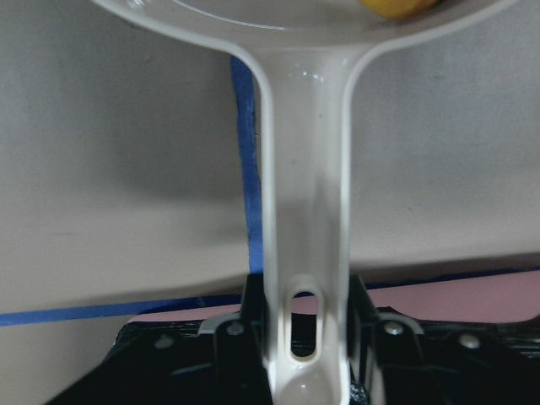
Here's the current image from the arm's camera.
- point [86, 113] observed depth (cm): 21
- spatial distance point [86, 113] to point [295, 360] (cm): 17
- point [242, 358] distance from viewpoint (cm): 9
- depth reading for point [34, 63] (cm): 20
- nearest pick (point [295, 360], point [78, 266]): point [295, 360]
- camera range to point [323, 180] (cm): 14
